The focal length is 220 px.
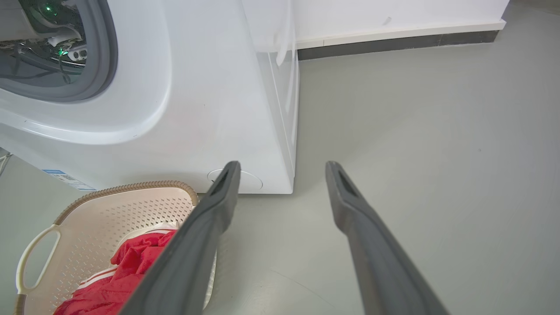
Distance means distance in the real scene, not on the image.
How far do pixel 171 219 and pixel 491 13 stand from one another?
112.7 centimetres

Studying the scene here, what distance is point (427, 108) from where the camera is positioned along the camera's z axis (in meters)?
0.594

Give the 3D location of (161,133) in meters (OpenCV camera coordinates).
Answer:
(-0.181, -0.034, 0.333)

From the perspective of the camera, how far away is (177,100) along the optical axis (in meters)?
0.275

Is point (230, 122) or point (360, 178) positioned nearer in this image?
point (230, 122)

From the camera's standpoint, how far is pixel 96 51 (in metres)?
0.243

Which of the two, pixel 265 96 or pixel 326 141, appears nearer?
pixel 265 96

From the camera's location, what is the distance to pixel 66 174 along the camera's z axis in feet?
1.659

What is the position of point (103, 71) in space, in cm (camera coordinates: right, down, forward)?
(-22.3, -10.6, 26.7)

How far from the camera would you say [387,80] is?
2.258ft

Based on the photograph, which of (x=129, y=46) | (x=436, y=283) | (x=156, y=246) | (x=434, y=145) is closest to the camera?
(x=129, y=46)

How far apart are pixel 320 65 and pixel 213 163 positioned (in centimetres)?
61.1

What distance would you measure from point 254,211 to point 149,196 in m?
0.222

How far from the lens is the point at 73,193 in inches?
24.78

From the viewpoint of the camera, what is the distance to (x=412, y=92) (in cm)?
64.0

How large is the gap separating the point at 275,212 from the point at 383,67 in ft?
2.020

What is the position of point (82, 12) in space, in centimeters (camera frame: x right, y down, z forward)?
(-20.0, -14.5, 20.8)

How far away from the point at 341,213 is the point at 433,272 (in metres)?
0.423

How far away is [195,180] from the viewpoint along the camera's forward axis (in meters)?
0.457

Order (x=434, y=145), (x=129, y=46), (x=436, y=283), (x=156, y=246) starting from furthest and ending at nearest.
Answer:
(x=434, y=145) > (x=156, y=246) > (x=436, y=283) > (x=129, y=46)

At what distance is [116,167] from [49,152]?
13.4 centimetres

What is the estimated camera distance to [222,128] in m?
0.313

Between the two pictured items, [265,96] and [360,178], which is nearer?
[265,96]
